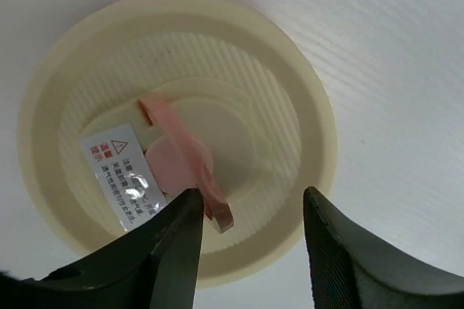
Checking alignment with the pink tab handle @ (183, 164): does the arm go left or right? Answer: left
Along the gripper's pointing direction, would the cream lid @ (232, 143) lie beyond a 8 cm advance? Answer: No.
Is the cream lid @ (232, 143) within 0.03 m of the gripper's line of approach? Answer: Yes.
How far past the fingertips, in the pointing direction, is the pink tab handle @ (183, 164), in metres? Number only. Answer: 0.018
